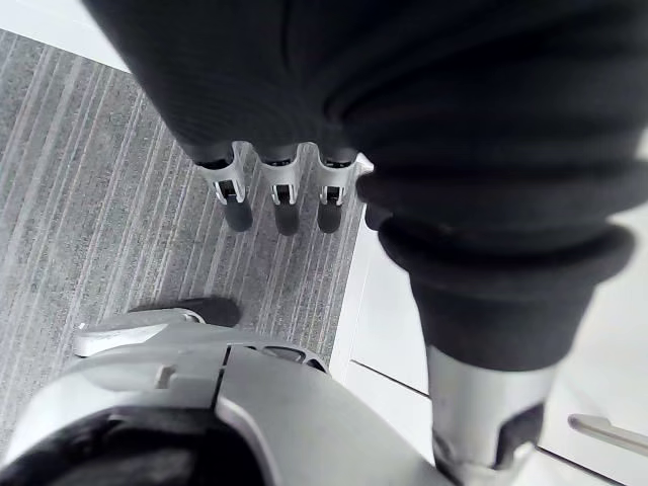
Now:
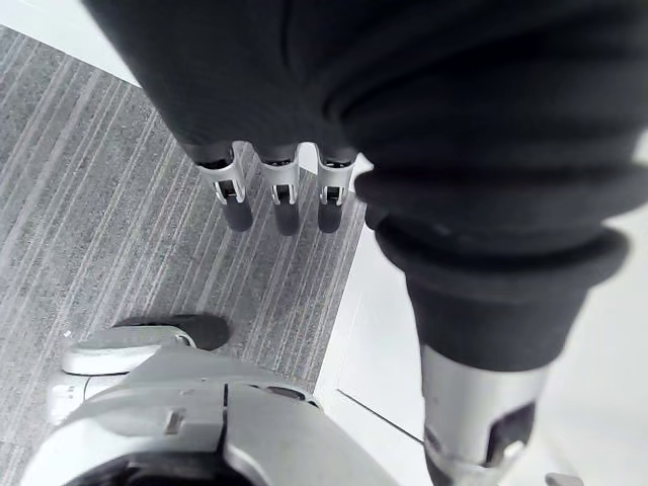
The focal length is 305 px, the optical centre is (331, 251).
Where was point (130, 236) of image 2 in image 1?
[130, 224]
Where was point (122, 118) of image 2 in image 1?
[108, 105]
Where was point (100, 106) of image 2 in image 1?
[86, 95]
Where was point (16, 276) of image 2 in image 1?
[25, 274]
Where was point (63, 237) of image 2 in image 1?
[65, 231]
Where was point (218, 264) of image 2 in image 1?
[221, 246]
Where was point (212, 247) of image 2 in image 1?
[213, 229]
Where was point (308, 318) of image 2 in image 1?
[317, 293]
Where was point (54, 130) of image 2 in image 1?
[42, 124]
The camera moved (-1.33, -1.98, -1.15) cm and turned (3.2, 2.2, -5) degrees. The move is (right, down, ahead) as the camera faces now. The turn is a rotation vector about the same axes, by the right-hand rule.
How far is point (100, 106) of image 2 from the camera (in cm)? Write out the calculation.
Match in image 1: (86, 95)
Lens distortion: small
With the camera's turn undone = (86, 95) rotated by (-3.2, -2.2, 5) degrees = (88, 90)
Parallax in y = 90 - 106 = -16 px
Pixels from centre = 90 - 251 = -161 px
Depth = (focal length · move down - pixels from centre · move ahead) / parallax = (305 · (-1.98) - (-161) · (-1.15)) / (-16) = (-603.9 - 185.15) / (-16) = -789.05 / (-16) = 49.3 cm
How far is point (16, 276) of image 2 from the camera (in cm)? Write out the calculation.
Match in image 1: (25, 274)
Lens distortion: small
With the camera's turn undone = (25, 274) rotated by (-3.2, -2.2, 5) degrees = (-2, 264)
Parallax in x = -2 - 16 = -18 px
Pixels from centre = -2 - 331 = -333 px
Depth = (focal length · move right - pixels from centre · move ahead) / parallax = (305 · (-1.33) - (-333) · (-1.15)) / (-18) = (-405.65 - 382.95) / (-18) = -788.6 / (-18) = 43.8 cm
